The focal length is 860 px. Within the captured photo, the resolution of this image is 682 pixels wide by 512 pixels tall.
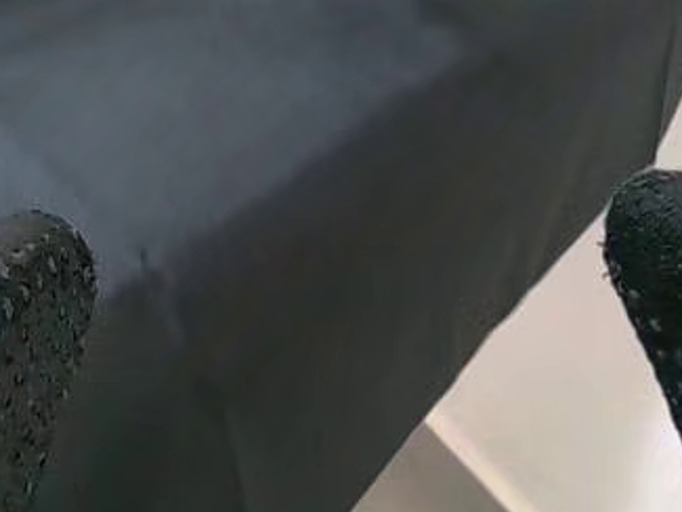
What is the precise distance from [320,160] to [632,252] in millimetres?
128

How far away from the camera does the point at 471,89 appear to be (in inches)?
10.41

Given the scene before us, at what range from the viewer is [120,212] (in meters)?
0.18

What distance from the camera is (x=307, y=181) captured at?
214 mm

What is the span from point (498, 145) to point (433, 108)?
0.04 m

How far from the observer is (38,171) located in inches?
7.27

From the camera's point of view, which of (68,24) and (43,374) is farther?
(68,24)

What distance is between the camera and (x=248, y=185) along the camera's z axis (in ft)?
0.67

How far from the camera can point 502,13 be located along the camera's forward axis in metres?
0.28

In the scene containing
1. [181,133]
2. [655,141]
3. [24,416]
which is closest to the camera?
[24,416]

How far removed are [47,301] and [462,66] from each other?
19.9cm

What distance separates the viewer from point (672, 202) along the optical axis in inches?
3.68

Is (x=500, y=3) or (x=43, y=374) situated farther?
(x=500, y=3)

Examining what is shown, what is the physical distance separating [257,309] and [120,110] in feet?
0.19

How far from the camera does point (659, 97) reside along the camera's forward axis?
0.41 meters

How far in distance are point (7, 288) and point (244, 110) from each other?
5.72 inches

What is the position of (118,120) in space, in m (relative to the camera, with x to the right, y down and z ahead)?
(-0.054, -0.032, 0.202)

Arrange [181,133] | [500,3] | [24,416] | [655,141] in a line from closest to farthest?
[24,416]
[181,133]
[500,3]
[655,141]

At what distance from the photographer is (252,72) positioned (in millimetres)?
228

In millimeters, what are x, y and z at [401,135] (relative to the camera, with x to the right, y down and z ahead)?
(17, -34, 239)

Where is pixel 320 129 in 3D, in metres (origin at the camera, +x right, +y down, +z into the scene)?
(-0.006, -0.033, 0.223)

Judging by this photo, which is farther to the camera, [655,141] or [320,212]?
[655,141]

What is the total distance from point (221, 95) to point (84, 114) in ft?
0.12
